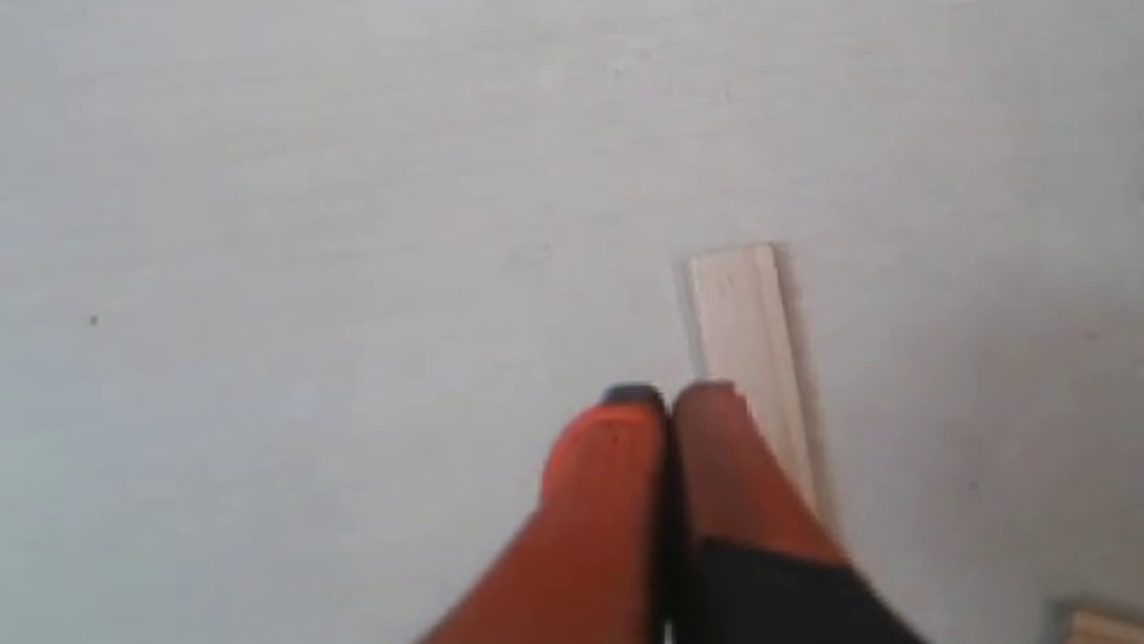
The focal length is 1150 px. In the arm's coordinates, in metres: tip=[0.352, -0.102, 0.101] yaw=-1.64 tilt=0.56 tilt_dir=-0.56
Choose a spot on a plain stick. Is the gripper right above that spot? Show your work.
Plain stick: pixel (752, 356)
Spot straight below the gripper: (499, 392)
Offset right in the image ≈ 0.054 m
Offset up in the image ≈ 0.007 m
Image right, in the arm's axes = (cos(yaw), sin(yaw)) = (cos(-1.64), sin(-1.64)) = (-0.069, -0.998)
Image up, in the arm's axes = (-sin(yaw), cos(yaw)) = (0.998, -0.069)
Move = offset right * image right + offset up * image up = 0.054 * (-0.069, -0.998) + 0.007 * (0.998, -0.069) = (0.003, -0.054) m
Target = tip + move = (0.352, -0.102) + (0.003, -0.054) = (0.355, -0.156) m
Distance to move = sqrt(0.003^2 + (-0.054)^2) = 0.054 m
Lined up (within 0.02 m)? 0.054 >= 0.02, so no
